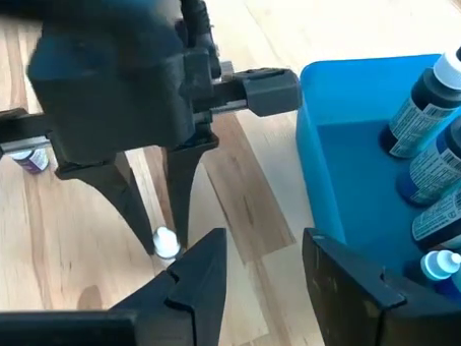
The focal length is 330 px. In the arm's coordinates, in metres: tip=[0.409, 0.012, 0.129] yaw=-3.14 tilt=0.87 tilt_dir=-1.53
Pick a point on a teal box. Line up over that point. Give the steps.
Teal box: pixel (374, 132)
Spot straight below the gripper: (261, 307)
Gap right in the picture ≈ 0.105 m
Gap up in the picture ≈ 0.148 m
Picture right, in the arm's axes = (cos(yaw), sin(yaw)) = (cos(-3.14), sin(-3.14)) = (-1.000, -0.002)
Picture up, in the arm's axes = (-sin(yaw), cos(yaw)) = (0.002, -1.000)
Move = gap right · picture right + gap up · picture up = 0.105 · (-1.000, -0.002) + 0.148 · (0.002, -1.000) = (-0.105, -0.148) m
New position = tip + move = (0.409, 0.012) + (-0.105, -0.148) = (0.304, -0.136) m
Distance to move = √((-0.105)² + (-0.148)²) = 0.181 m
Lined up already (within 0.02 m)? 0.181 ≥ 0.02, so no
